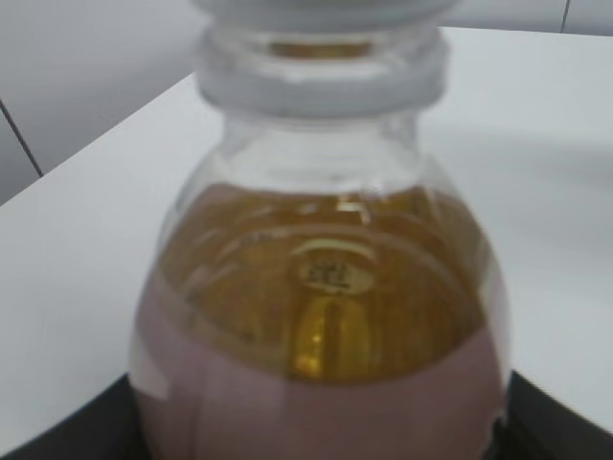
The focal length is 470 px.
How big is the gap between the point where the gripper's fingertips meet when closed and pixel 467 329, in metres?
0.17

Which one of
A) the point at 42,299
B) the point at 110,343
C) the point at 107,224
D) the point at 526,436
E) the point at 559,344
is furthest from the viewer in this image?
the point at 107,224

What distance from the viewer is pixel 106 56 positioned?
20.54 inches

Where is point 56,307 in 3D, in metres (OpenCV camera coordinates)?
(-0.160, 0.060, 0.305)

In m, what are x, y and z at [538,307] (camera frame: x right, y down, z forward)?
(0.130, 0.052, 0.265)

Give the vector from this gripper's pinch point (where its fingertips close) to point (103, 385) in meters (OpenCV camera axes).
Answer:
(-0.112, 0.057, 0.137)

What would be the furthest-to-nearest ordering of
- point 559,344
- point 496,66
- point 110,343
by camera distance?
point 496,66 > point 110,343 > point 559,344

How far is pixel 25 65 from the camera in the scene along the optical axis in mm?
452

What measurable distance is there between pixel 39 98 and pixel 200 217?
0.805 ft

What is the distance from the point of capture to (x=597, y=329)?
250 millimetres

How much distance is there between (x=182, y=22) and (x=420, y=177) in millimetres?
395

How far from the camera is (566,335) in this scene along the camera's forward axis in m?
0.25

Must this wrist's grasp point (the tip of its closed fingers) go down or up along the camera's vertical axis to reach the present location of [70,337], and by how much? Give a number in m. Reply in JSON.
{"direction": "down", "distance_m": 0.039}

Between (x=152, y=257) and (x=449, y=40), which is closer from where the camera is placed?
(x=152, y=257)

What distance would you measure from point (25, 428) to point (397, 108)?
1.243 feet

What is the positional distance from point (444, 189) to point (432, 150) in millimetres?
51

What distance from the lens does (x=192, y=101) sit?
0.52 m

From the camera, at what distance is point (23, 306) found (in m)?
0.31

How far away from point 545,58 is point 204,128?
14.15 inches

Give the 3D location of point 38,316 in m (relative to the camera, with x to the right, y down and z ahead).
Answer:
(-0.169, 0.065, 0.300)

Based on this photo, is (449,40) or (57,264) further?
(449,40)

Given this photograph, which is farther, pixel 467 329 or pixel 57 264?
pixel 57 264

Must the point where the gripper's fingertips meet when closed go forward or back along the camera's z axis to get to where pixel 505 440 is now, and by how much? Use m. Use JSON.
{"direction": "back", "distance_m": 0.045}

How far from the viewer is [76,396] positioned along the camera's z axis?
25.4cm

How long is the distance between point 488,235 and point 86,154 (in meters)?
0.36

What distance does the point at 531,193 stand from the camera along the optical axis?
338mm

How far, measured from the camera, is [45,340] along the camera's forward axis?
0.933ft
